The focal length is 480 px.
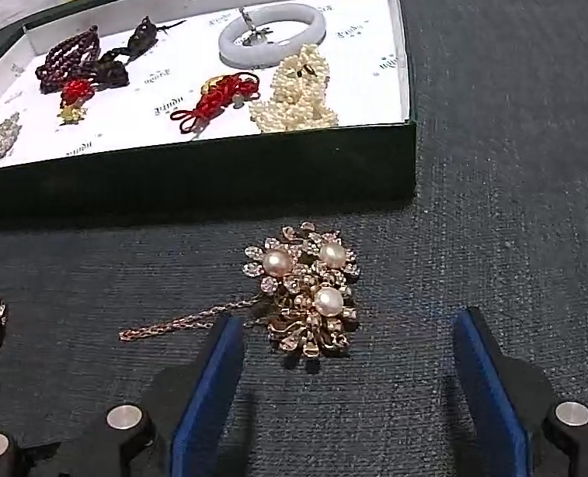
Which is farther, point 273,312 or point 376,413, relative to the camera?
point 273,312

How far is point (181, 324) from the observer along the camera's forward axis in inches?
6.54

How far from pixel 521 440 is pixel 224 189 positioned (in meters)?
0.147

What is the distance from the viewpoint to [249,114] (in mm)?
234

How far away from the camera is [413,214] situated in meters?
0.176

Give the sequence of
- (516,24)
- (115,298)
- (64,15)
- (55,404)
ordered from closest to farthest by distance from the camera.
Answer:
(55,404) → (115,298) → (516,24) → (64,15)

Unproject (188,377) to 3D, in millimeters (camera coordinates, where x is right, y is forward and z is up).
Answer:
(-22, 95, -29)

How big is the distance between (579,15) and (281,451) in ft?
1.054

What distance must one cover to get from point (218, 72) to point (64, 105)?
106 millimetres

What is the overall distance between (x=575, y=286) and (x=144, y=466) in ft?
0.461

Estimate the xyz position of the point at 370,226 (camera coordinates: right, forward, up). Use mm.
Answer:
(28, 177, 4)

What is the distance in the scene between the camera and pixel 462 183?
18.1 cm

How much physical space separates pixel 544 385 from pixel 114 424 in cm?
8.1

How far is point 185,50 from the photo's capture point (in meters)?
0.297

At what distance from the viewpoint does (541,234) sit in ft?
0.515

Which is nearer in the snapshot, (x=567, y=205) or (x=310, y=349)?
(x=310, y=349)

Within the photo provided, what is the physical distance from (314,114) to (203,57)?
0.118 metres

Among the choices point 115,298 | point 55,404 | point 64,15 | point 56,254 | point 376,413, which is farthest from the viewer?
point 64,15

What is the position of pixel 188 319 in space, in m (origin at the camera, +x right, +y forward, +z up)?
(-0.038, 0.167, -0.029)

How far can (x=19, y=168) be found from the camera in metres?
0.190

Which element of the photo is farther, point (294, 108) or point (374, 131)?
point (294, 108)

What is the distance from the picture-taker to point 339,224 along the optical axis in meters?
0.180

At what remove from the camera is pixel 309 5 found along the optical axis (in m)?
0.281
